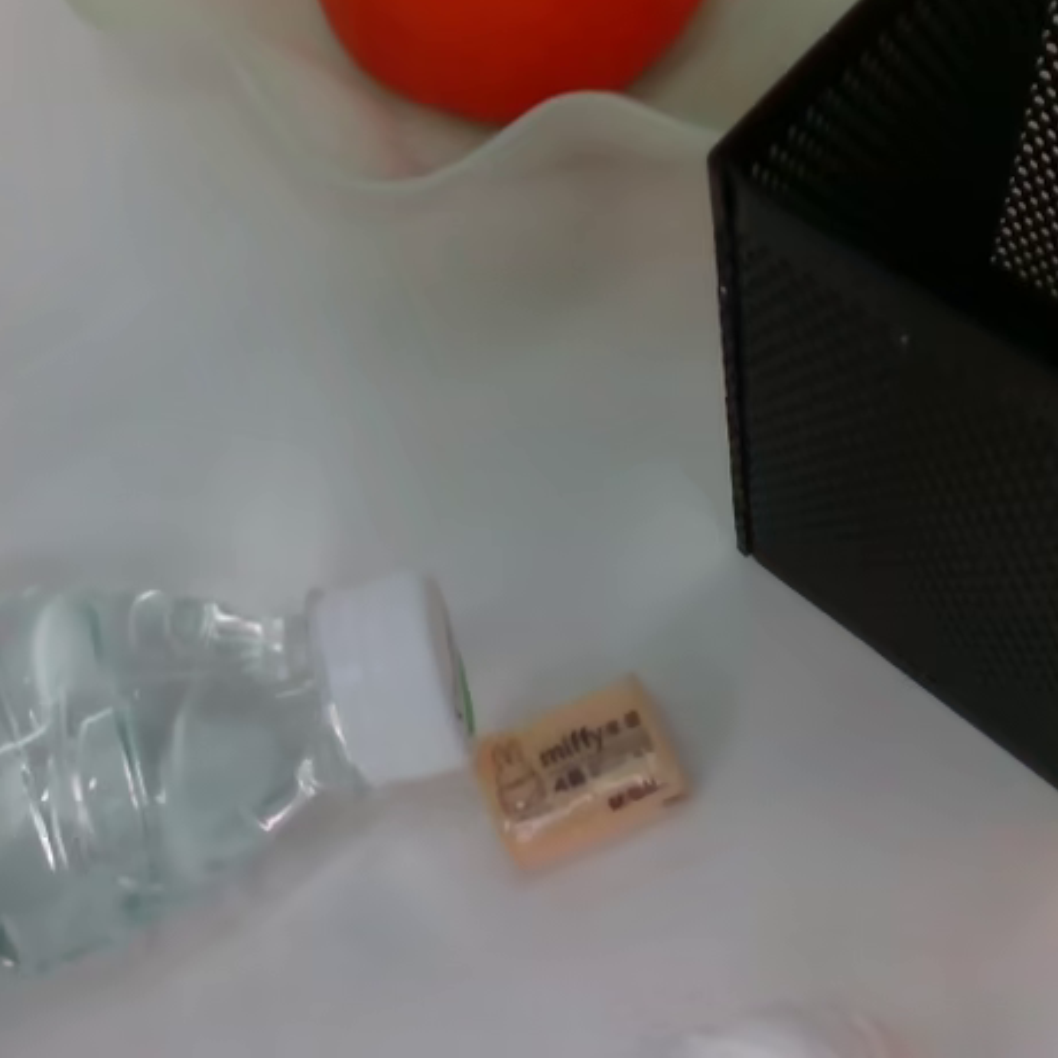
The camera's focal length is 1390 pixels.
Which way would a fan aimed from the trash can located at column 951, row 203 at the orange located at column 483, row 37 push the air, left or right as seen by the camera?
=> left
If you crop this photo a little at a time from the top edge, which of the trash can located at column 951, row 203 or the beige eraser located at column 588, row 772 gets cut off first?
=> the trash can
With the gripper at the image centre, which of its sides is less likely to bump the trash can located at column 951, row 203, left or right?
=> left
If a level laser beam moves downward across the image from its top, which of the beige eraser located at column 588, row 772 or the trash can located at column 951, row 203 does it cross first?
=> the trash can
